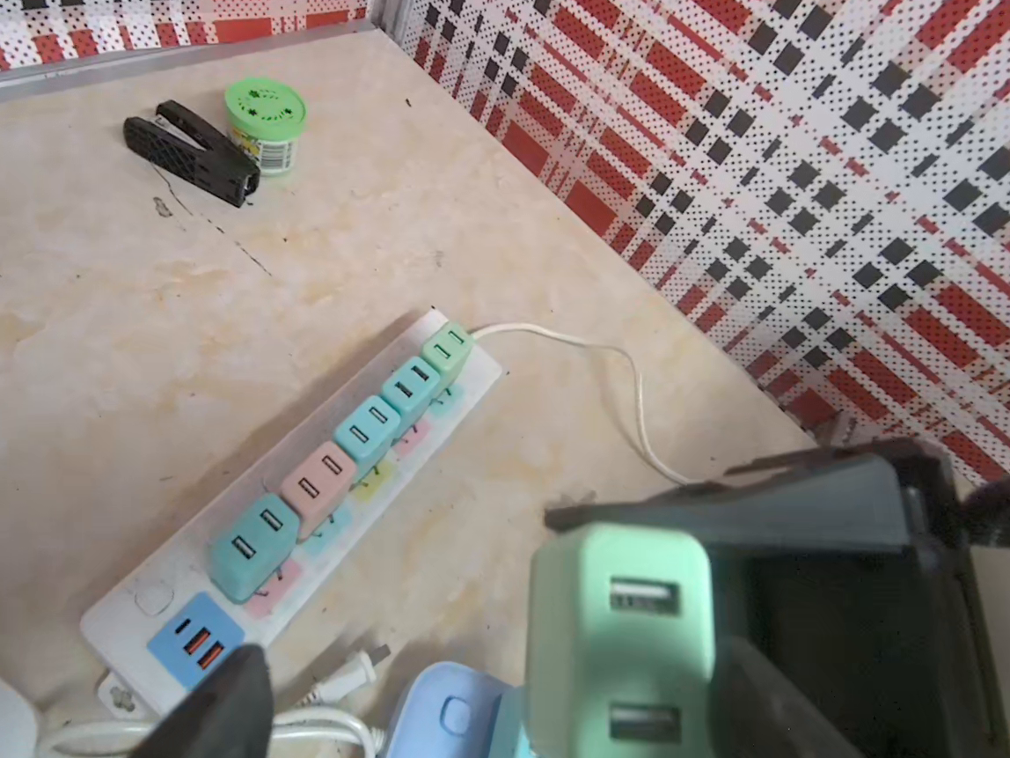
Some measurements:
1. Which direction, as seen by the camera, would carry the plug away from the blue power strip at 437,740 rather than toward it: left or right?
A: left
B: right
B
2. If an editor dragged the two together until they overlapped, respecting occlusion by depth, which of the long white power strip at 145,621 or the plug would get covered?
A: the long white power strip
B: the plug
A
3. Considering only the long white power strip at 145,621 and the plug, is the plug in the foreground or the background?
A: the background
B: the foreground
B
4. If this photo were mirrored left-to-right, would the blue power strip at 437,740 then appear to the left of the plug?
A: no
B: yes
A
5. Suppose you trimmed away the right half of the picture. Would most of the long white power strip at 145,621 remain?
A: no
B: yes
B
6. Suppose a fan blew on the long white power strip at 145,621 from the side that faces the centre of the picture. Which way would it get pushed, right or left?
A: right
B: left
B
